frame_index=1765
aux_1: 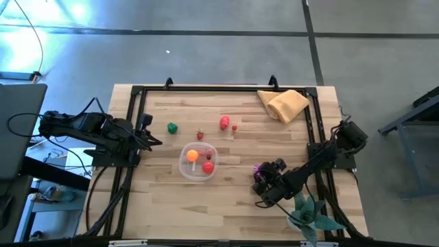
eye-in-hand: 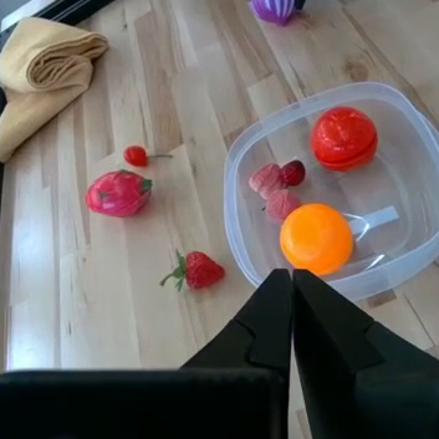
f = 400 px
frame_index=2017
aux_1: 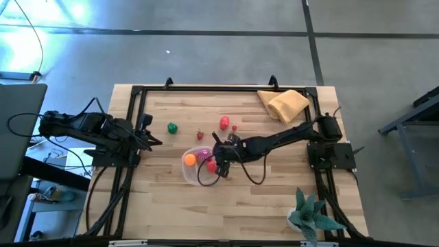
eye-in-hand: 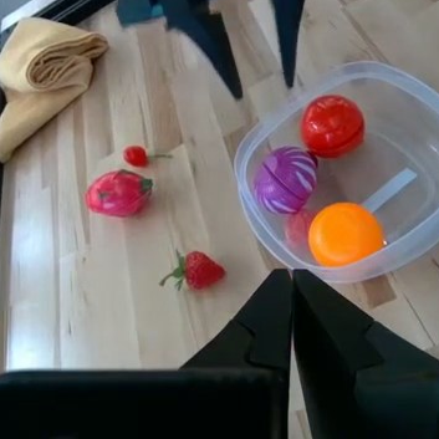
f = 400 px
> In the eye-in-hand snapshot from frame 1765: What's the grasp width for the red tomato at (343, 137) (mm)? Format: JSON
{"value_mm": 51}
